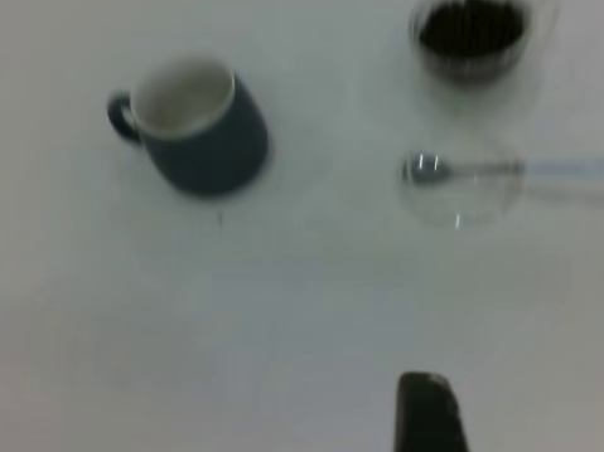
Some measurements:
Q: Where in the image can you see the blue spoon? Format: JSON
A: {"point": [494, 170]}
